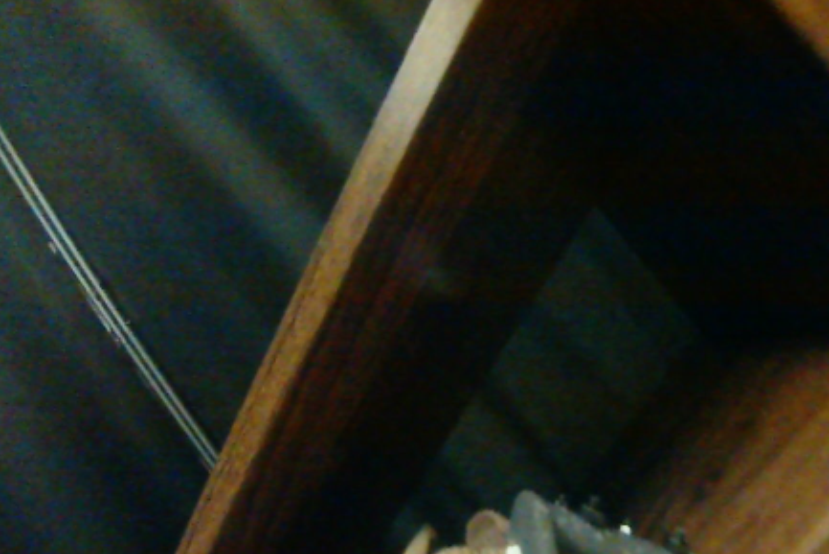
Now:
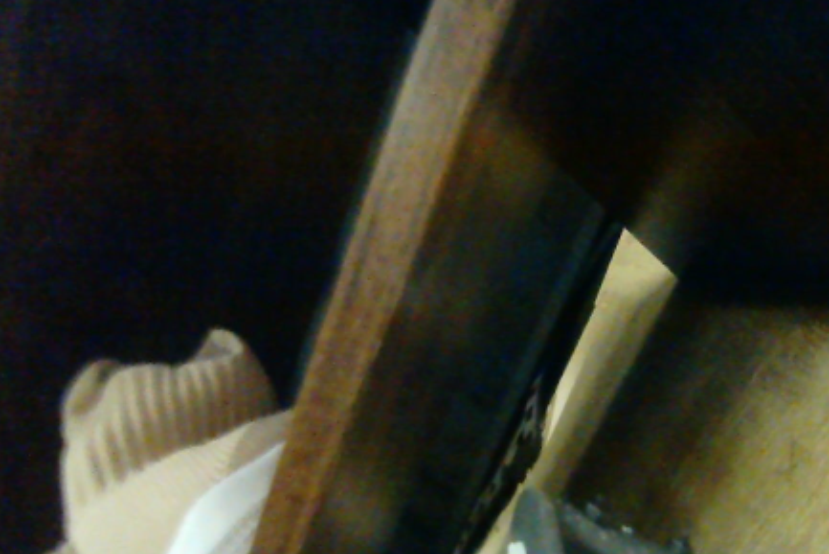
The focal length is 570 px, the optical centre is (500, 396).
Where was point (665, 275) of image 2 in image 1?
hidden
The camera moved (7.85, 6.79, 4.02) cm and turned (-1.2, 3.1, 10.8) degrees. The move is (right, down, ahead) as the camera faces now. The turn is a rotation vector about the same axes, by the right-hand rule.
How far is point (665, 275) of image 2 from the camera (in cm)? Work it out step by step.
Match in image 1: hidden, so can't triangulate
Depth ≈ 35.1 cm
